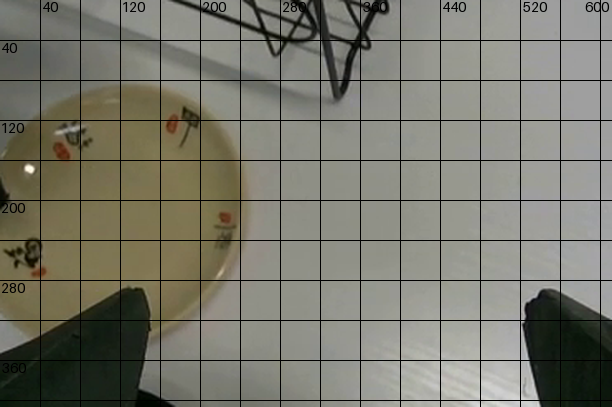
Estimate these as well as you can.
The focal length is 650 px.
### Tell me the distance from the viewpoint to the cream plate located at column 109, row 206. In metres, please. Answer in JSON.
{"value_m": 0.364}

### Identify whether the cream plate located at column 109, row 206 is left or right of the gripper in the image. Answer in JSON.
{"value": "left"}

